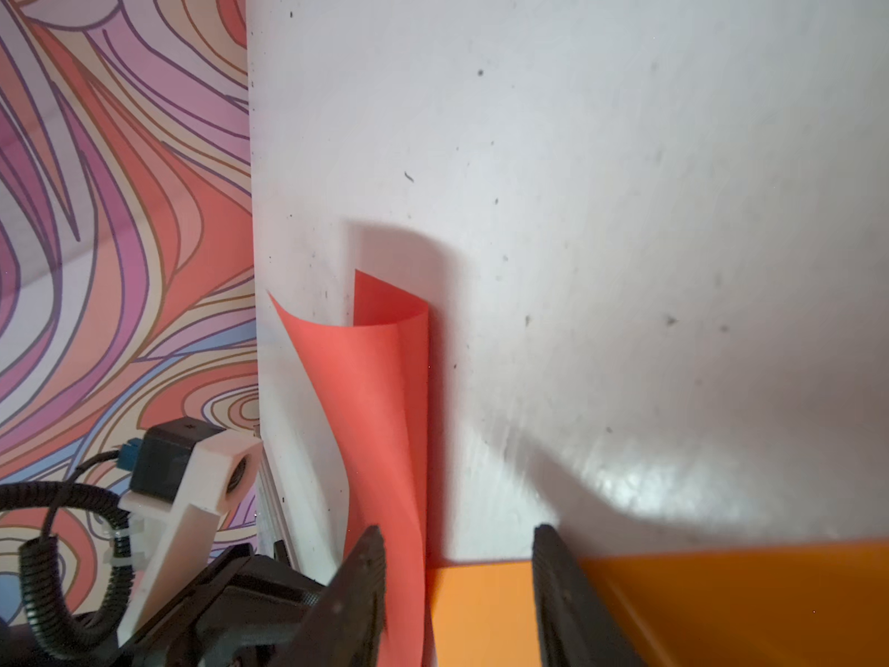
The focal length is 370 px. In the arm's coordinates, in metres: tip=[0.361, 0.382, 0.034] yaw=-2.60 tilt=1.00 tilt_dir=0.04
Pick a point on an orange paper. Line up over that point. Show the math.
Orange paper: at (755, 600)
Spot straight below the gripper: (522, 521)
Error right in the picture ≈ 0.055 m
Error up in the picture ≈ 0.011 m (measured parallel to the ground, though from here the point appears below the landing spot)
Picture right, in the arm's axes = (cos(yaw), sin(yaw)) = (cos(-2.60), sin(-2.60)) = (-0.857, -0.516)
Picture up, in the arm's axes = (-sin(yaw), cos(yaw)) = (0.516, -0.857)
Move = error right × picture right + error up × picture up = 0.055 × (-0.857, -0.516) + 0.011 × (0.516, -0.857) = (-0.041, -0.038) m
Goal = tip + move = (0.361, 0.382) + (-0.041, -0.038) = (0.320, 0.344) m
Length of the move = √((-0.041)² + (-0.038)²) = 0.056 m
Lined up before moving (within 0.02 m)? 0.056 ≥ 0.02, so no
